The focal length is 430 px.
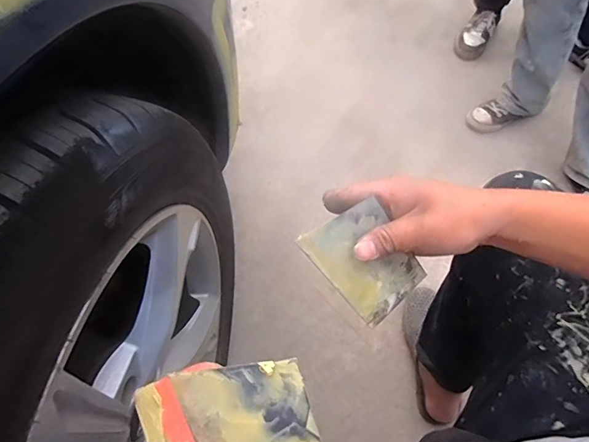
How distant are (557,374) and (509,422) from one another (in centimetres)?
8.1

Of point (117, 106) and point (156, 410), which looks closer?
point (156, 410)

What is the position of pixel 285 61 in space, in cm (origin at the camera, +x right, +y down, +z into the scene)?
(-3.0, -56.8, 152.7)

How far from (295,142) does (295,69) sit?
1.188ft

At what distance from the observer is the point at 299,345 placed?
94.9cm

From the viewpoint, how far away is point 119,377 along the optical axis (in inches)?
18.51

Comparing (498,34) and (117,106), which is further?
(498,34)

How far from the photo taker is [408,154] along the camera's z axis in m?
1.291

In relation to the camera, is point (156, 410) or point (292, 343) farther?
point (292, 343)

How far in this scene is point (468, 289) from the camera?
60.5 cm

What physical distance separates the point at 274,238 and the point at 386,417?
481 millimetres

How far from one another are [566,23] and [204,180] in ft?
3.656

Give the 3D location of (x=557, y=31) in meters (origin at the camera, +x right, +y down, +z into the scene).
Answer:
(0.701, -0.504, 1.137)

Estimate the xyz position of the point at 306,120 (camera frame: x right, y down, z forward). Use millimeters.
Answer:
(39, -315, 1345)

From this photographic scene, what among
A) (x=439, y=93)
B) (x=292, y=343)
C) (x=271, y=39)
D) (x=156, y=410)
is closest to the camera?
(x=156, y=410)

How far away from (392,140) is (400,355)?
66.9 cm

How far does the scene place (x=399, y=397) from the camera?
88.8 cm

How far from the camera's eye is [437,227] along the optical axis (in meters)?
0.342

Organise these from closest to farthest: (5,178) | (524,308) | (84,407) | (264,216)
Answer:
1. (5,178)
2. (84,407)
3. (524,308)
4. (264,216)

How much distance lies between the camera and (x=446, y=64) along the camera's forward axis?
4.853ft

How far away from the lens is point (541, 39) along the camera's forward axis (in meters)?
1.150

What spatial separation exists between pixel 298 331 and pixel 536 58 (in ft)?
3.226

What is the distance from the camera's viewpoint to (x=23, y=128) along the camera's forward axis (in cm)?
30.4
